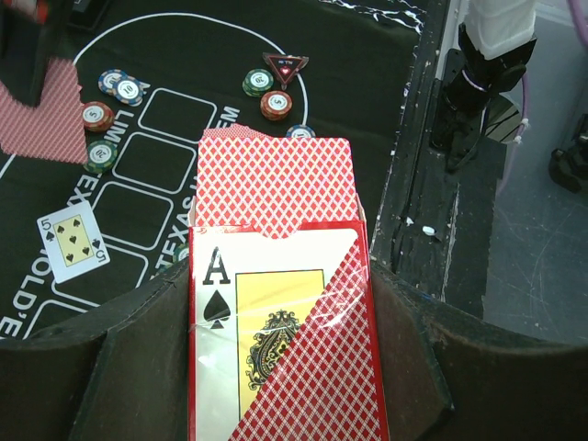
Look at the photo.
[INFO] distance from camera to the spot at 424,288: 0.458 meters.
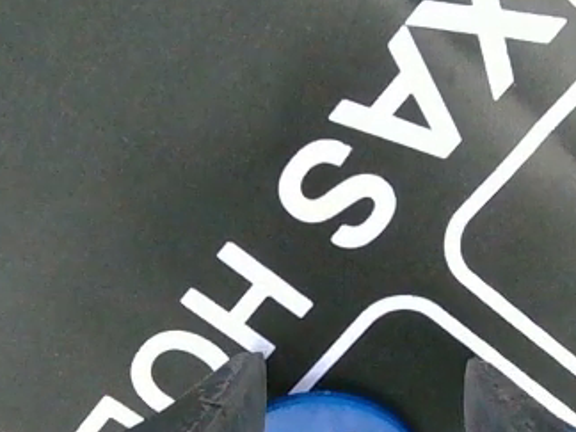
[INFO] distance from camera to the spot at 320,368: 0.148 meters.
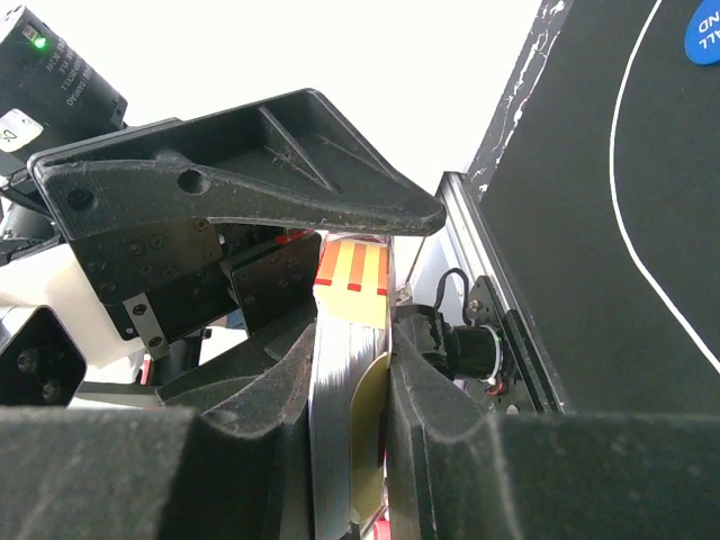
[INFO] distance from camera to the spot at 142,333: 0.192 meters.
